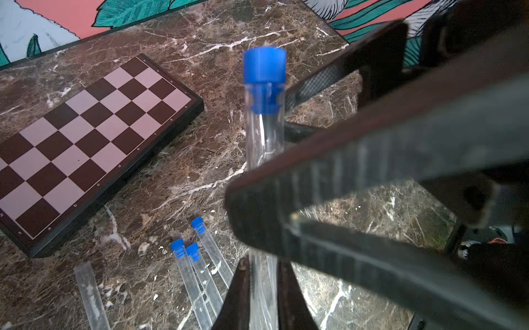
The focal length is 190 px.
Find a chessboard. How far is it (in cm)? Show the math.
Location: (69, 161)
Edges: (51, 111), (121, 186)
Size in pixels = sqrt((121 - 51)^2 + (186 - 111)^2) = 103 px
Real size ≈ 14.7 cm
Distance = focal length * real size / size in pixels = 190 * 14.7 / 103 = 27.1 cm
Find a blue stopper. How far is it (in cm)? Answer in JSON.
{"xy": [191, 249], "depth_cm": 25.1}
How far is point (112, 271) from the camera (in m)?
0.24
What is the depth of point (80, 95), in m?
0.28
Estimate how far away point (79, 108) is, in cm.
27.6
